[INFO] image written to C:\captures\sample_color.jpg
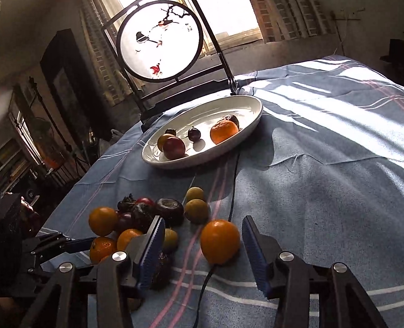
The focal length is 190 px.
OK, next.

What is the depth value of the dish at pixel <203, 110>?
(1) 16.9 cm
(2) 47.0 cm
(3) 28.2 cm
(2) 47.0 cm
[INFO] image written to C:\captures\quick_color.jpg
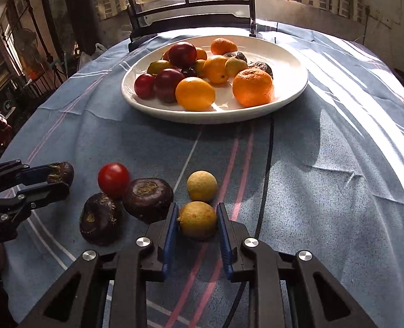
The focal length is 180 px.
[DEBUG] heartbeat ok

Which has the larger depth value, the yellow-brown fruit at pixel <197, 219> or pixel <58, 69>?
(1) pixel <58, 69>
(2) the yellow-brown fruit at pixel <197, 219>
(1) pixel <58, 69>
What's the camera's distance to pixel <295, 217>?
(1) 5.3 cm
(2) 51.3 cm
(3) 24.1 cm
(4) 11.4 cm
(4) 11.4 cm
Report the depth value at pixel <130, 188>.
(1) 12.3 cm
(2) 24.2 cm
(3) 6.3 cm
(1) 12.3 cm
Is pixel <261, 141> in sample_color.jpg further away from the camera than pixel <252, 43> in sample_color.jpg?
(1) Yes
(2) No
(2) No
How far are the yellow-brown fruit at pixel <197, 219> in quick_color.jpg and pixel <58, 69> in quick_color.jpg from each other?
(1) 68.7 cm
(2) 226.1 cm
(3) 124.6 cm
(2) 226.1 cm
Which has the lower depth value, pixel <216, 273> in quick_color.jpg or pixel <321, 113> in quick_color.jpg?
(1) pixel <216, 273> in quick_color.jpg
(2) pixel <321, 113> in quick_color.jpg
(1) pixel <216, 273> in quick_color.jpg
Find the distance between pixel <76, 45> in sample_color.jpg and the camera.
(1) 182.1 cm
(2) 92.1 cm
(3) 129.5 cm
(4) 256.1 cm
(3) 129.5 cm
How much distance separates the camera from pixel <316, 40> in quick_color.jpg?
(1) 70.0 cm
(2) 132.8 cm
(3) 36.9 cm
(3) 36.9 cm
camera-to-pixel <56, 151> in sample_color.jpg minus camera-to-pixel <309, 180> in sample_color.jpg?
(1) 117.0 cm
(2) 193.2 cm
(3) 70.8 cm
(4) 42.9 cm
(2) 193.2 cm
